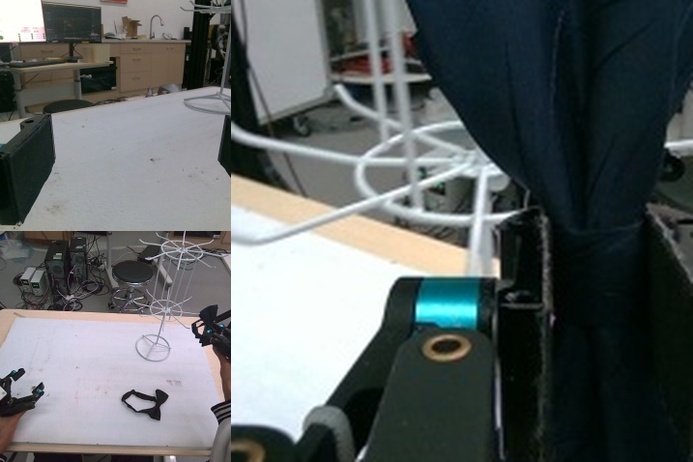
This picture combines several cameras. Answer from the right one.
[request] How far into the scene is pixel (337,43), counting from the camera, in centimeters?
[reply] Approximately 301 cm.
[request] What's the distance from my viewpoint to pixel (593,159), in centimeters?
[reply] Pixel (593,159) sits about 10 cm away.
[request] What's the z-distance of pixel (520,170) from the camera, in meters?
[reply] Roughly 0.11 m from the viewpoint.
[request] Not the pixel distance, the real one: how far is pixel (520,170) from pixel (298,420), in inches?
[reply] They're about 13 in apart.
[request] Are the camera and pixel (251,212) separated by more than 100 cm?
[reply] No.
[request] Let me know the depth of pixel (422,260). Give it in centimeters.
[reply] About 56 cm.
